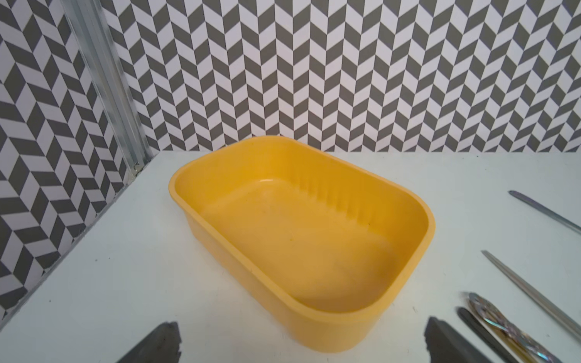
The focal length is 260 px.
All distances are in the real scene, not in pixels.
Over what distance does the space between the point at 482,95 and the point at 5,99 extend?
635 mm

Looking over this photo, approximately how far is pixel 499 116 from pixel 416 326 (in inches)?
15.83

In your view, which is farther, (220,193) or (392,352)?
(220,193)

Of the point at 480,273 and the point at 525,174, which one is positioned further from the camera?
the point at 525,174

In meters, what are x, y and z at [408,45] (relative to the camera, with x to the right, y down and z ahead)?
(0.178, -0.191, 0.391)

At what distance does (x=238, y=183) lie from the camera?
0.368 m

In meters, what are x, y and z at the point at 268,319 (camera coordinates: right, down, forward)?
(-0.019, 0.110, 0.221)

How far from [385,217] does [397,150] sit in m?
0.234

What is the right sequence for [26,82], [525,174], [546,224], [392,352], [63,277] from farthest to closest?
[525,174]
[546,224]
[26,82]
[63,277]
[392,352]

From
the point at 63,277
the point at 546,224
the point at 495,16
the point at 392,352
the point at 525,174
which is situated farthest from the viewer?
the point at 525,174

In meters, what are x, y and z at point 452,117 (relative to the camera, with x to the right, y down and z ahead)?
(0.278, -0.103, 0.448)

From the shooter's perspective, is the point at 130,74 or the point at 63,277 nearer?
the point at 63,277

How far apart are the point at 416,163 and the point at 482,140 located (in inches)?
5.80

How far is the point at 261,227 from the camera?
310 mm

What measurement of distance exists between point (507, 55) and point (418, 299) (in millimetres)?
386

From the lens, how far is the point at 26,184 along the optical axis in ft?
0.943

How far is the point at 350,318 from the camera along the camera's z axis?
159mm

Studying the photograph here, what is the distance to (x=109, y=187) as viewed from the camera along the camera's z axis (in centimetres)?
41.1

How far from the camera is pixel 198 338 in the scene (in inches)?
8.25

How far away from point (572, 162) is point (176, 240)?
61.6cm

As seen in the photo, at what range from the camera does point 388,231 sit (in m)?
0.289

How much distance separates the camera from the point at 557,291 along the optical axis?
24.5cm

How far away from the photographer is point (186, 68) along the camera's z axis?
16.08 inches
